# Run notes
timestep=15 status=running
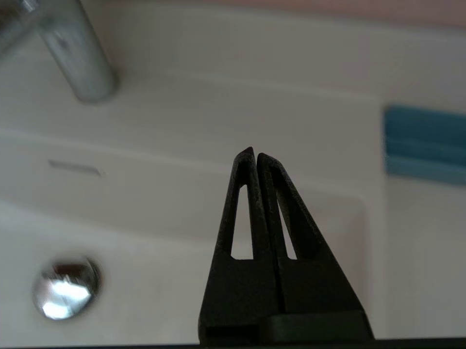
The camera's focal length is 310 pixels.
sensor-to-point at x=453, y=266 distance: 0.28 m
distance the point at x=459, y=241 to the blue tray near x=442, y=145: 0.10 m
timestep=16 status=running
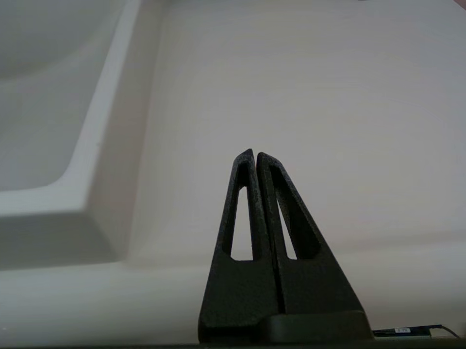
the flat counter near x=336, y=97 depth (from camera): 0.29 m
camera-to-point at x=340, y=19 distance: 0.38 m
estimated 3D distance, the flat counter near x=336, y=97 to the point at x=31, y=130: 0.31 m
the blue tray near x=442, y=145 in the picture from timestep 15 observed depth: 0.32 m
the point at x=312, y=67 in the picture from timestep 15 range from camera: 0.30 m
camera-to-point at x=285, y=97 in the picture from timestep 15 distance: 0.32 m
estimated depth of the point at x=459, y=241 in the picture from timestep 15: 0.30 m
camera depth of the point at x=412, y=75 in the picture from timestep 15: 0.28 m
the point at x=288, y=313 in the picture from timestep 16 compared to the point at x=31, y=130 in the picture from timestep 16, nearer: the point at x=288, y=313 in the picture from timestep 16
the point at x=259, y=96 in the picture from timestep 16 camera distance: 0.30 m
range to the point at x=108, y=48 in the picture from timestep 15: 0.34 m
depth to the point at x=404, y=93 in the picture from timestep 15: 0.29 m
